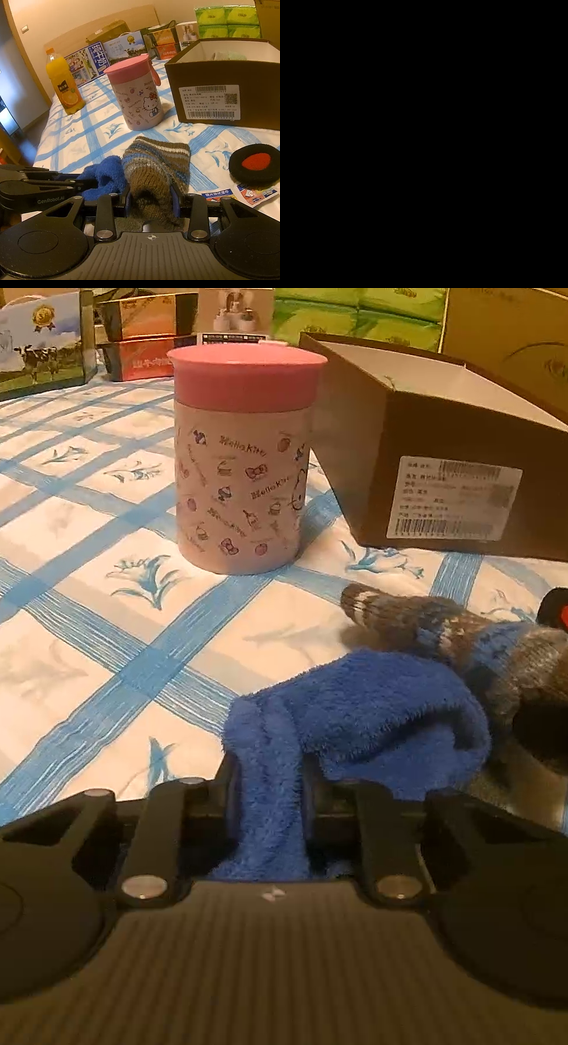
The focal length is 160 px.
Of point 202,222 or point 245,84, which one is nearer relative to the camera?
point 202,222

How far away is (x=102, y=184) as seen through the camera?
7.11 inches

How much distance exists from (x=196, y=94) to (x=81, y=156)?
260 mm

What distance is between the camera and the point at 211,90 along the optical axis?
0.752 feet

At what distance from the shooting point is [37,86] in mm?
1476

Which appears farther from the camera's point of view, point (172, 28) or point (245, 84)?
point (172, 28)

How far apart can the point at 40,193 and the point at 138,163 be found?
0.098 metres

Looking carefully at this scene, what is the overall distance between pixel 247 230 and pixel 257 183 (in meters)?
0.141

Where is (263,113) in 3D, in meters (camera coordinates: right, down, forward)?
(0.197, -0.046, 0.203)

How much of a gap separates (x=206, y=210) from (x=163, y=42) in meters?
0.890

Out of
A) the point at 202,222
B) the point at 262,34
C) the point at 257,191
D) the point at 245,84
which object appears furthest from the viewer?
the point at 262,34

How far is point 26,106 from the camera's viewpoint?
2295 mm

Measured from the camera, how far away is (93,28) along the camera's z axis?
4.523 ft

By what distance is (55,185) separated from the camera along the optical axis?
15.9cm

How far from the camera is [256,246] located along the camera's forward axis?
3.8 centimetres

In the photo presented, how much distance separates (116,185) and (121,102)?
192 mm

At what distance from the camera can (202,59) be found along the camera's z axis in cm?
45.8

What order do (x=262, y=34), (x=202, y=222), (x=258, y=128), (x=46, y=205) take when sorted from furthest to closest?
1. (x=262, y=34)
2. (x=258, y=128)
3. (x=46, y=205)
4. (x=202, y=222)

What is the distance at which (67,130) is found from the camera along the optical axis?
18.29 inches

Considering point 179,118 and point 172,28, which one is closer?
point 179,118

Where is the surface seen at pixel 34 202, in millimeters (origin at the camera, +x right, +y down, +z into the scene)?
(-98, 55, 117)

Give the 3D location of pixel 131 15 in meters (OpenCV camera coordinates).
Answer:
(-0.126, -1.446, 1.451)

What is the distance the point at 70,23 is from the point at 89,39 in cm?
39.4
